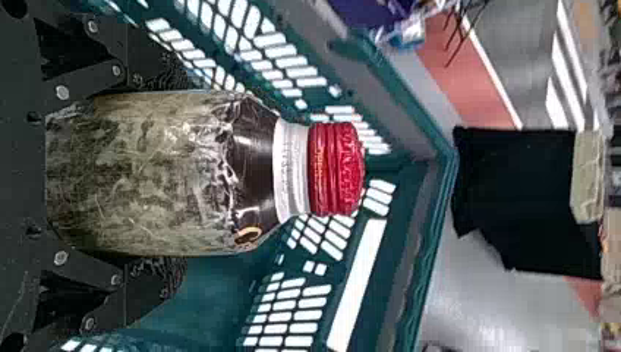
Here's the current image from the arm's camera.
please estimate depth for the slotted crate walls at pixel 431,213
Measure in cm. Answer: 30.3 cm
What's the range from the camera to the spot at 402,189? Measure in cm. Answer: 34.6 cm
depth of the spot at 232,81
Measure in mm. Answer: 350 mm
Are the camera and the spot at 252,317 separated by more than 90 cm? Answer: No
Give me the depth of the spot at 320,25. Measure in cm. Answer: 23.9 cm
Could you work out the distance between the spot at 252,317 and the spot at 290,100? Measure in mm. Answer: 287 mm
